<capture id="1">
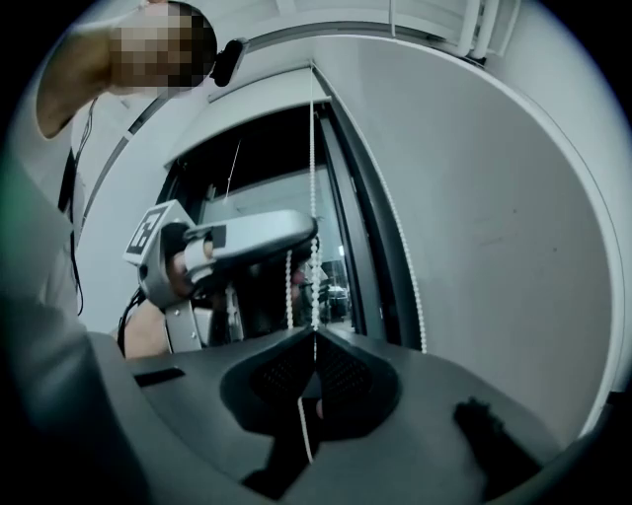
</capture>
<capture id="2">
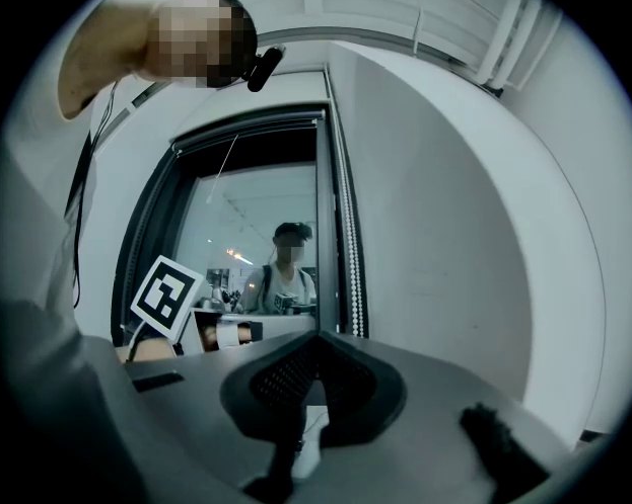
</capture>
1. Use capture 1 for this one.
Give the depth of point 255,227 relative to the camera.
10.0 centimeters
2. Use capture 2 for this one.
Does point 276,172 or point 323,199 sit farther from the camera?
Point 276,172
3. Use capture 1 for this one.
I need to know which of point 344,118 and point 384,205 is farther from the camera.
Point 344,118
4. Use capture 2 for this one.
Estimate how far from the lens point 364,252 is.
26.1 centimeters
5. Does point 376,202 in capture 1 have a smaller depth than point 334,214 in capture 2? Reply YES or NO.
YES
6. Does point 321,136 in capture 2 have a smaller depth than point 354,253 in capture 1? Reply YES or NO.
NO
